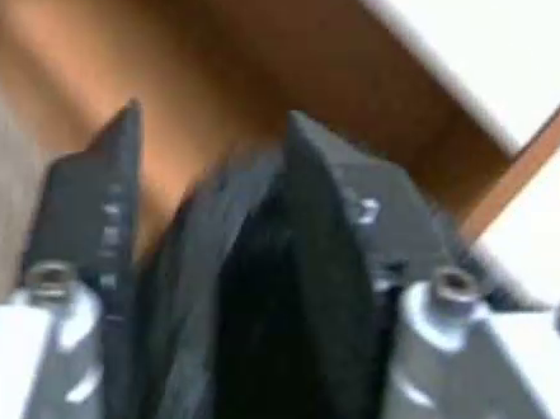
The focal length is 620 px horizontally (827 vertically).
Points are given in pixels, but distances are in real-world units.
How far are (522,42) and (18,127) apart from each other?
1.331 feet

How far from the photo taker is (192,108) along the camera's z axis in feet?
2.027

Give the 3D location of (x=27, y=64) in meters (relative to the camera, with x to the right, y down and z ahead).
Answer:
(-0.228, -0.098, 0.525)

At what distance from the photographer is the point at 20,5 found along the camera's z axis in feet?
1.705

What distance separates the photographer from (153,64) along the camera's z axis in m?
0.613

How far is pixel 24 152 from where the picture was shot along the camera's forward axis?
52.6 centimetres

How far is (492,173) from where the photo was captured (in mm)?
454

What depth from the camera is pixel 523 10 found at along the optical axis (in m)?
0.390

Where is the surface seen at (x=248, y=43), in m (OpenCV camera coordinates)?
(-0.042, -0.156, 0.772)

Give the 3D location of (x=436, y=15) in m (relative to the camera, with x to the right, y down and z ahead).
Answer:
(0.094, -0.091, 0.404)

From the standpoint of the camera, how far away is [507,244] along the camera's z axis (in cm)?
78.3

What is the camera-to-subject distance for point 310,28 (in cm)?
74.6

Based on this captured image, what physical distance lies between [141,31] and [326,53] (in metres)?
0.231

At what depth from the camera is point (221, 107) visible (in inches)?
25.71
